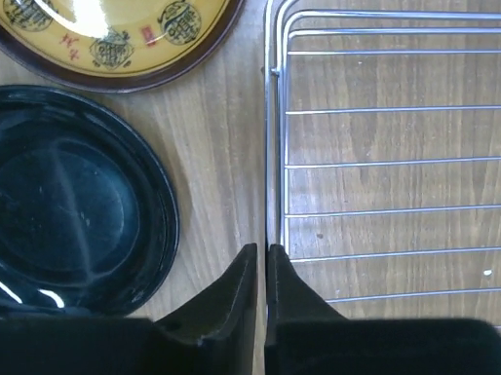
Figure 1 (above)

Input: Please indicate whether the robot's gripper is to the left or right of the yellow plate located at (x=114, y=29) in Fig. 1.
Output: Right
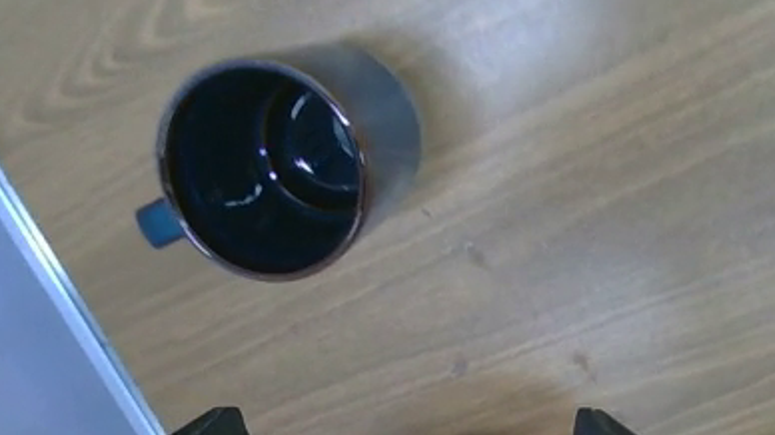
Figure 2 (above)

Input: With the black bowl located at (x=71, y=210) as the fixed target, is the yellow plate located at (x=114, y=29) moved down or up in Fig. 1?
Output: Down
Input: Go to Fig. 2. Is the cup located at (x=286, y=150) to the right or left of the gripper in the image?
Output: Left
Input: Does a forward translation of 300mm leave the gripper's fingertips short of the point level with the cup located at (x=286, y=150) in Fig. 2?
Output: Nope
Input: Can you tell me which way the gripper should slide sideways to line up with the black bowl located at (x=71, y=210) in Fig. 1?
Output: Left
